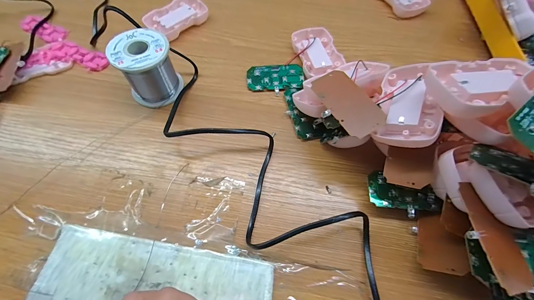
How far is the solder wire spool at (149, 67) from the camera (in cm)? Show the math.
Edge pixels: (124, 31), (173, 102)
True span: about 10.0 cm
Span in the image = sqrt((173 - 124)^2 + (102 - 31)^2) = 86 px
Focal length: about 250 px
Distance from the camera = focal length * true span / span in the image = 250 * 10.0 / 86 = 29.1 cm
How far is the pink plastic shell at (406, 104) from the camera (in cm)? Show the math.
Edge pixels: (407, 64), (406, 147)
True span: about 7.8 cm
Span in the image = sqrt((407 - 406)^2 + (147 - 64)^2) = 83 px
Distance from the camera = focal length * true span / span in the image = 250 * 7.8 / 83 = 23.5 cm
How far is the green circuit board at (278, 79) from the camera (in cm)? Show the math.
Edge pixels: (246, 80), (304, 77)
True span: about 7.5 cm
Span in the image = sqrt((304 - 246)^2 + (80 - 77)^2) = 58 px
Distance from the camera = focal length * true span / span in the image = 250 * 7.5 / 58 = 32.3 cm
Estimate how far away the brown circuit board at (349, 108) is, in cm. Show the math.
Edge pixels: (324, 74), (374, 131)
True span: about 6.9 cm
Span in the image = sqrt((374 - 324)^2 + (131 - 74)^2) = 76 px
Distance from the camera = focal length * true span / span in the image = 250 * 6.9 / 76 = 22.7 cm
